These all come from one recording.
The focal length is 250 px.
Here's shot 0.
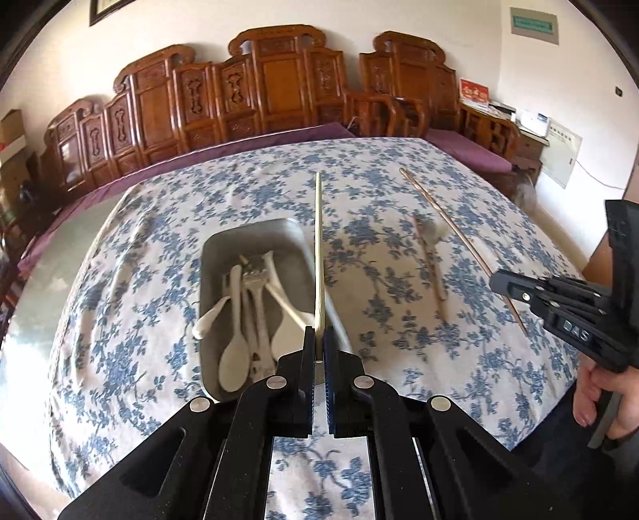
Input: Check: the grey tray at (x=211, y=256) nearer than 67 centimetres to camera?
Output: Yes
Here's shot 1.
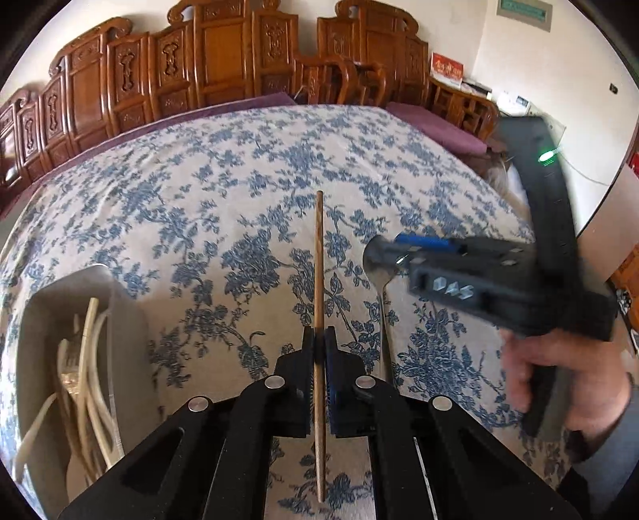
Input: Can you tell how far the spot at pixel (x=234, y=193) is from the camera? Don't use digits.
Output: Twenty-six centimetres
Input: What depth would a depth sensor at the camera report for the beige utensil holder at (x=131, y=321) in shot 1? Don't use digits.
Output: Thirteen centimetres
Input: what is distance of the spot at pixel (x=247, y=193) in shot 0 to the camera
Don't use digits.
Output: Forty-seven centimetres
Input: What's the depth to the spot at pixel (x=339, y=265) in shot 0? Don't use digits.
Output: Thirty-two centimetres
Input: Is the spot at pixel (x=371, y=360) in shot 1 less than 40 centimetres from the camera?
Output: Yes
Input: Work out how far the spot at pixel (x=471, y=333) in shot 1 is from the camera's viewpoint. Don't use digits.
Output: Eighteen centimetres
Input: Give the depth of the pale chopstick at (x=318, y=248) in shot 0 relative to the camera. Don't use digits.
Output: Sixteen centimetres
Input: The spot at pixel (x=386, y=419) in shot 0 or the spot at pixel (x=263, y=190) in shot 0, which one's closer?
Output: The spot at pixel (x=386, y=419) in shot 0
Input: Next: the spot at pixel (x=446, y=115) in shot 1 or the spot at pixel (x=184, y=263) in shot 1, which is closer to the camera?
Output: The spot at pixel (x=184, y=263) in shot 1
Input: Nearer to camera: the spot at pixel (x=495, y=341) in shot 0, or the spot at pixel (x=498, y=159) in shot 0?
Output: The spot at pixel (x=495, y=341) in shot 0
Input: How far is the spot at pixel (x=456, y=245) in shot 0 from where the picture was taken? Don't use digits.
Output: Thirty-five centimetres
